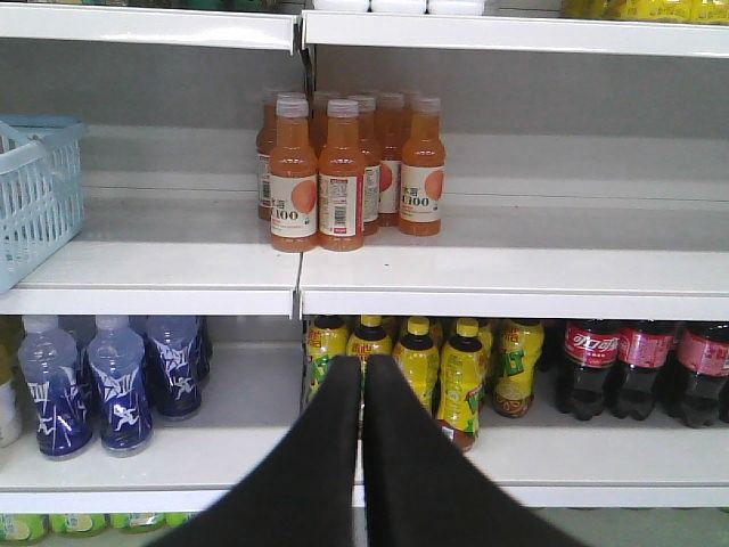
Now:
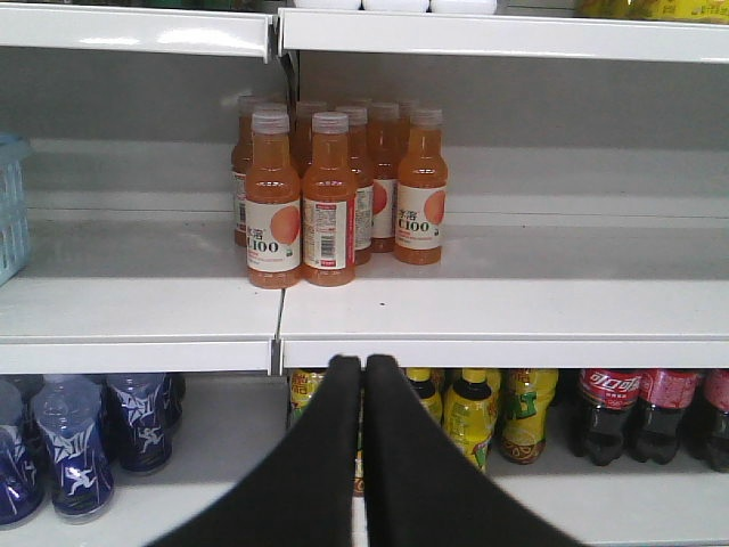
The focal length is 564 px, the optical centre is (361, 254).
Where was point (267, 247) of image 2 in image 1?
[288, 216]
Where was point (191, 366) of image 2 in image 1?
[223, 310]
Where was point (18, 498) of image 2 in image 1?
[72, 432]
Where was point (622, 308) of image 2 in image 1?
[596, 271]
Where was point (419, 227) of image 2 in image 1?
[420, 202]
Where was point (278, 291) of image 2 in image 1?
[297, 254]
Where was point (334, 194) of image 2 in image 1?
[346, 170]
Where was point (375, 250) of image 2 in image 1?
[381, 223]
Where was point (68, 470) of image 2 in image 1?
[116, 408]
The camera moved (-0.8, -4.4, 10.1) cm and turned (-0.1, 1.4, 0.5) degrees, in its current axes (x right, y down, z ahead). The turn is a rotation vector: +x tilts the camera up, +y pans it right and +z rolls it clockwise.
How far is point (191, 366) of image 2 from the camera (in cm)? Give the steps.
Match in image 1: (223, 310)
Lens distortion: small
Corrected for the turn = (223, 310) rotated by (0.1, -1.4, -0.5) degrees = (209, 311)
Parallax in y = 311 - 366 = -55 px
Pixels from centre = 311 - 254 = 57 px
Depth = (focal length * move down - pixels from centre * move ahead) / parallax = (564 * (-4.4) - 57 * 10.1) / (-55) = (-2481.6 - 575.7) / (-55) = -3057.3 / (-55) = 55.6 cm
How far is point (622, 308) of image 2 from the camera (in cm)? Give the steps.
Match in image 1: (596, 271)
Lens distortion: small
Corrected for the turn = (596, 271) rotated by (0.1, -1.4, -0.5) degrees = (580, 268)
Parallax in x = 580 - 622 = -42 px
Pixels from centre = 580 - 361 = 219 px
Depth = (focal length * move right - pixels from centre * move ahead) / parallax = (564 * (-0.8) - 219 * 10.1) / (-42) = (-451.2 - 2211.9) / (-42) = -2663.1 / (-42) = 63.4 cm
